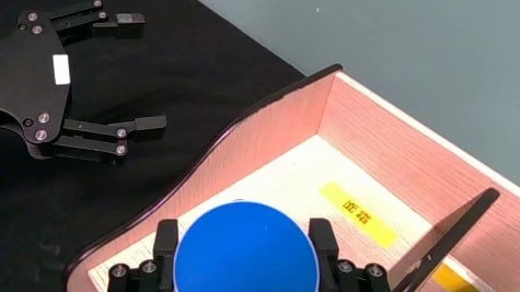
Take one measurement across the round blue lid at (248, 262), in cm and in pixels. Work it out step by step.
Real size ≈ 4.5 cm
Opposite edges: (175, 264), (316, 262)
Size in the image = sqrt((316 - 175)^2 + (264 - 262)^2) = 141 px
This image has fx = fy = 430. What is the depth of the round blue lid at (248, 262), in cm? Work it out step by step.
Depth = focal length * real size / size in the image = 430 * 4.5 / 141 = 13.7 cm
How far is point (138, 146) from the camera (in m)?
0.391
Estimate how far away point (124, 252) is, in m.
0.221
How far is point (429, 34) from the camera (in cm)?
36.6
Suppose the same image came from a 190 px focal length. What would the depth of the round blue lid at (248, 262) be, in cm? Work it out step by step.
Depth = focal length * real size / size in the image = 190 * 4.5 / 141 = 6.1 cm
